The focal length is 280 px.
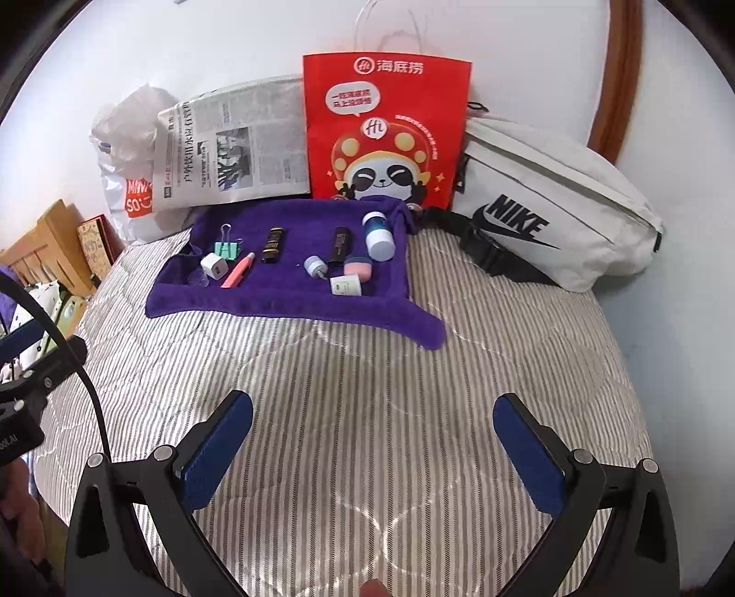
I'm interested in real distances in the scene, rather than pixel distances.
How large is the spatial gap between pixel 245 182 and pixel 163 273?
0.638 feet

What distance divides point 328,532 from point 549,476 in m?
0.20

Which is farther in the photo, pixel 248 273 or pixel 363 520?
pixel 248 273

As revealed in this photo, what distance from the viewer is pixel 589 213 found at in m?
0.27

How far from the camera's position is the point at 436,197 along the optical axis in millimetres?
424

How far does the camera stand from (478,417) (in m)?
0.25

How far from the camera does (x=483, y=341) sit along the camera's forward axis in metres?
0.30

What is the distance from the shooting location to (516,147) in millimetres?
301

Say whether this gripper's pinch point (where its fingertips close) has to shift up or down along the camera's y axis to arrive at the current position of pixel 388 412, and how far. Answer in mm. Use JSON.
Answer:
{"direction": "down", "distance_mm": 57}

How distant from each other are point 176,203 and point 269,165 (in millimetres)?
161

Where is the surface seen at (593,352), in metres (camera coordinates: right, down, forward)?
(0.297, 0.054, 0.295)

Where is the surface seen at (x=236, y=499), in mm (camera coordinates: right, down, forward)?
(-122, 166, 189)

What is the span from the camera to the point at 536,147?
11.30 inches

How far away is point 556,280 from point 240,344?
17.39 inches

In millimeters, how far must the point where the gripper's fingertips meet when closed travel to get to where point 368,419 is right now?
135

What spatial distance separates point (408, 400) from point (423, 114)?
369 millimetres

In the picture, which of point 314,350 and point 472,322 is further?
point 472,322

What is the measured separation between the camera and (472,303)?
34.2cm

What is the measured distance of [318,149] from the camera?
37.1 cm

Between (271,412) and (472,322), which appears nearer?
(271,412)

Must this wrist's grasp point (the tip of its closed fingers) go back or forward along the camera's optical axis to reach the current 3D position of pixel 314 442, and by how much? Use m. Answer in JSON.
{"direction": "forward", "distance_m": 0.104}

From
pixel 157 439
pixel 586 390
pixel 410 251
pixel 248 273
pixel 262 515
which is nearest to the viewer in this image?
pixel 262 515

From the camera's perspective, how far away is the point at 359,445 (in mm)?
233

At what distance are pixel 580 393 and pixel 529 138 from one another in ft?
1.11

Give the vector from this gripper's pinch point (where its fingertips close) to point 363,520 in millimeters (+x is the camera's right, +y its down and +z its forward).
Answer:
(-10, 136, 59)

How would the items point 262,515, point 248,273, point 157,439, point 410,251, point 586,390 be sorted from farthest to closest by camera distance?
point 410,251, point 248,273, point 586,390, point 157,439, point 262,515

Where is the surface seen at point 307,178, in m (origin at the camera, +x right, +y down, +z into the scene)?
(-0.107, -0.216, 0.410)
